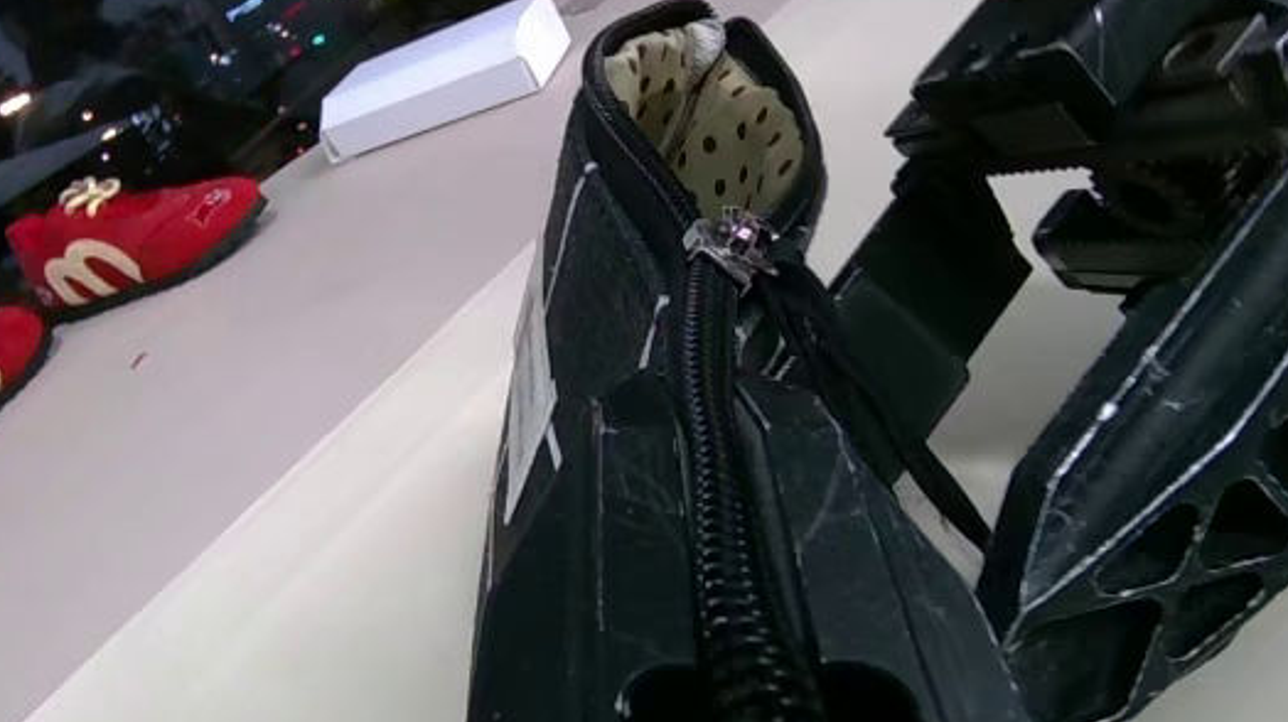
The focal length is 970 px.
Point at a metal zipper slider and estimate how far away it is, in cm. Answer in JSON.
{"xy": [738, 239], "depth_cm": 11.1}
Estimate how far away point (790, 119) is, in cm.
15.2
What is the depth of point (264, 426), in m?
0.377
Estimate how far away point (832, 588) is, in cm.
6.6
